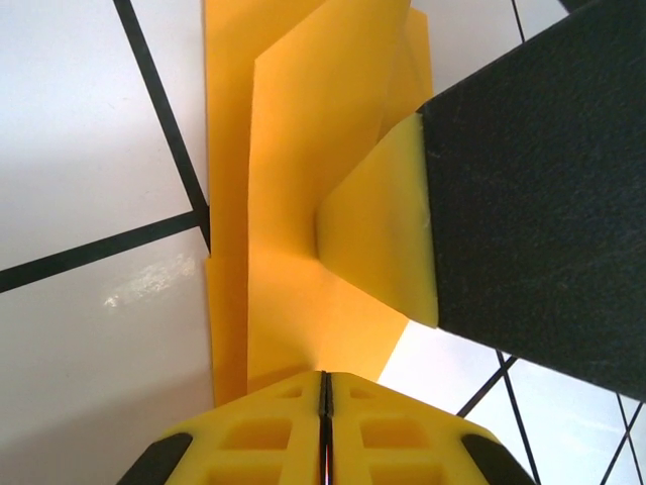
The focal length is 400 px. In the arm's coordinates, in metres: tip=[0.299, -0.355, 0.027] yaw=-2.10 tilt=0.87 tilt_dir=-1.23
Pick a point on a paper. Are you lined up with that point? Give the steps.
Paper: pixel (303, 182)
Going straight down, the gripper lands at: (285, 379)
Error right in the image: about -0.005 m, ignoring height (the point only appears right of the landing spot because of the viewpoint)
Error up in the image: about 0.050 m
Image right, in the arm's axes = (cos(yaw), sin(yaw)) = (cos(-2.10), sin(-2.10)) = (-0.505, -0.863)
Image up, in the arm's axes = (-sin(yaw), cos(yaw)) = (0.863, -0.505)
Move = error right * image right + error up * image up = -0.005 * (-0.505, -0.863) + 0.050 * (0.863, -0.505) = (0.046, -0.021) m
Target = tip + move = (0.299, -0.355) + (0.046, -0.021) = (0.345, -0.376) m
Length of the move = sqrt(0.046^2 + (-0.021)^2) = 0.051 m
Lined up (within 0.02 m)? 0.051 >= 0.02, so no
